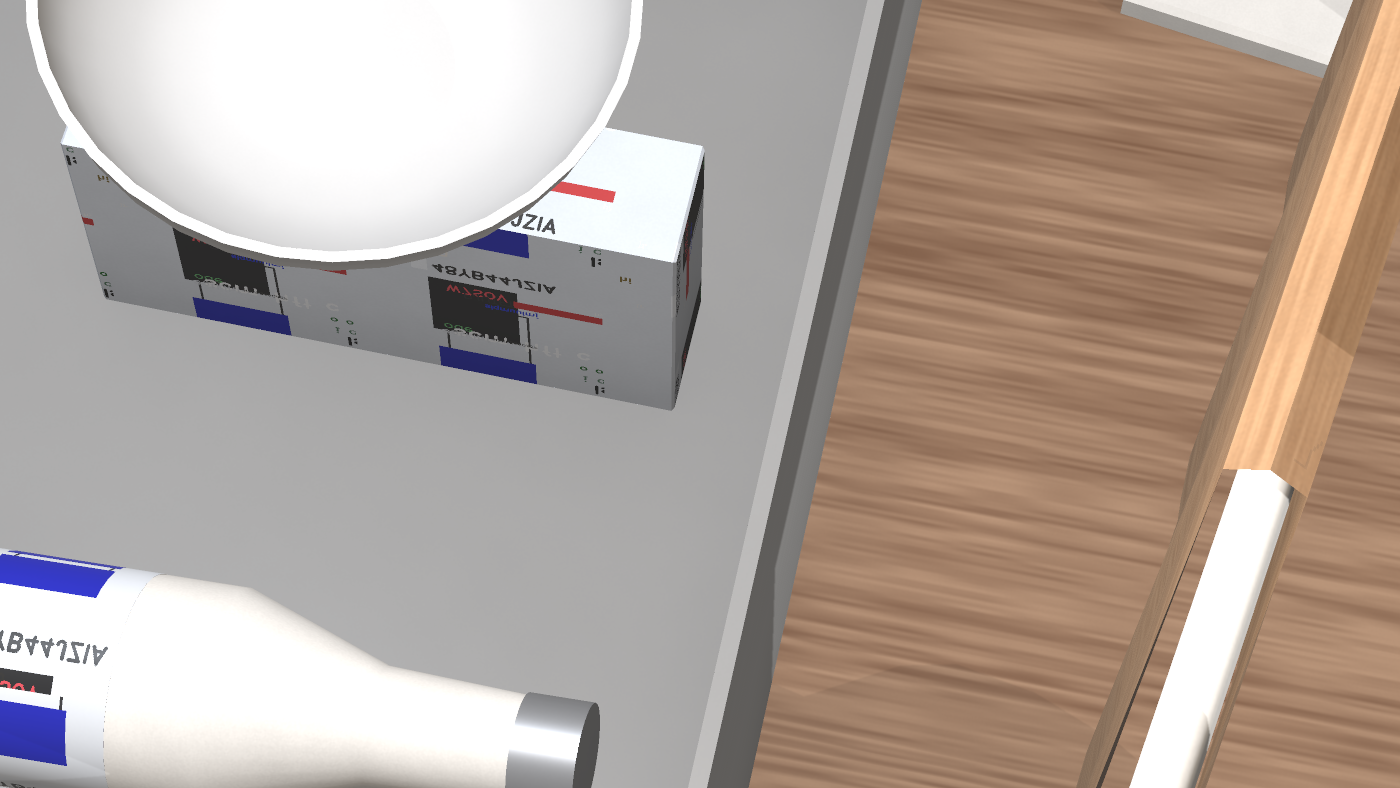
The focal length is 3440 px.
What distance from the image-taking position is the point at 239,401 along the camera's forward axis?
1008 mm

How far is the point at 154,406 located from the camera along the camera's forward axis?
1.008m

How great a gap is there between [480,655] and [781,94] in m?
0.202

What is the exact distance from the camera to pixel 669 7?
106.4 centimetres

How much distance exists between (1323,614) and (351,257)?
304 mm

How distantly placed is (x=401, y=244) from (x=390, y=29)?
0.077 m

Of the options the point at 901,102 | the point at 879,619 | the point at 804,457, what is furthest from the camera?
the point at 901,102

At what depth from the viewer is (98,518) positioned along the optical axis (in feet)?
3.257

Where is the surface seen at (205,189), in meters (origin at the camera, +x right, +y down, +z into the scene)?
(-0.132, -0.055, 0.920)

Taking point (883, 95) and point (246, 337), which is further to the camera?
point (246, 337)

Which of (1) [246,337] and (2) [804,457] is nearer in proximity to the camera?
(2) [804,457]

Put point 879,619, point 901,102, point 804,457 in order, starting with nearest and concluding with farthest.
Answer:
point 804,457 < point 879,619 < point 901,102

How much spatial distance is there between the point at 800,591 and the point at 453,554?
0.328 ft

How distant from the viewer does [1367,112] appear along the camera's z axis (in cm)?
50.5

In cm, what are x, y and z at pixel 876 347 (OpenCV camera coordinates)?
(5.2, -1.4, 101.9)

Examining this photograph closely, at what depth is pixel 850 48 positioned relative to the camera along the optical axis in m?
1.058

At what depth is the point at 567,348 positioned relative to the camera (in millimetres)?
984

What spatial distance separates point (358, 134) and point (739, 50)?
0.162m

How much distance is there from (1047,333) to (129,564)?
0.908ft

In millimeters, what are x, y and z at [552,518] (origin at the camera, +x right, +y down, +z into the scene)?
(-43, 36, 993)

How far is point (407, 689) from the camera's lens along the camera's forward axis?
86.0 cm

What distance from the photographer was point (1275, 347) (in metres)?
0.491
